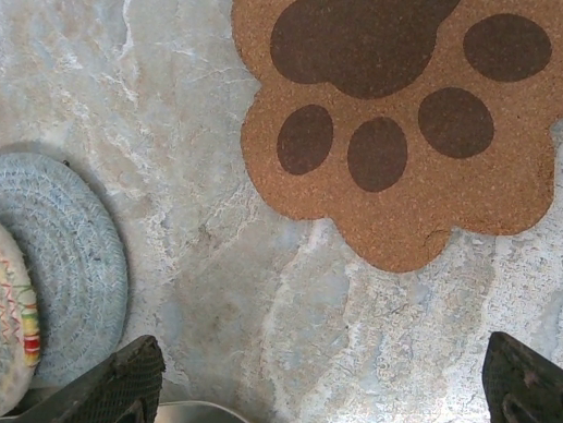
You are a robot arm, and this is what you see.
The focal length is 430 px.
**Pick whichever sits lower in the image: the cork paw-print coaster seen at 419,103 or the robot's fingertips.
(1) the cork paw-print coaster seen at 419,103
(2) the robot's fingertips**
2

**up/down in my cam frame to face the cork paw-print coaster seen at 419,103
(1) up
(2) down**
1

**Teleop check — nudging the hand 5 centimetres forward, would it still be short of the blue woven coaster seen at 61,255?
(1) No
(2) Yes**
2

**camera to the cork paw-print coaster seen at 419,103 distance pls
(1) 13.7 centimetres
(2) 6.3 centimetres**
1

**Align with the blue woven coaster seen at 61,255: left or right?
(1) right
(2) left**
2

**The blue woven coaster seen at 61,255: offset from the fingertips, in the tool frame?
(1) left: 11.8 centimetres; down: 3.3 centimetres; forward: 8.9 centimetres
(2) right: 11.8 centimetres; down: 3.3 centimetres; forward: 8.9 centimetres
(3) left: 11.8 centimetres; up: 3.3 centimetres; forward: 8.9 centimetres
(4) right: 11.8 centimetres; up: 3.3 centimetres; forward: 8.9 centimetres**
1

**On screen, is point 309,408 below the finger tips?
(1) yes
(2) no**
1

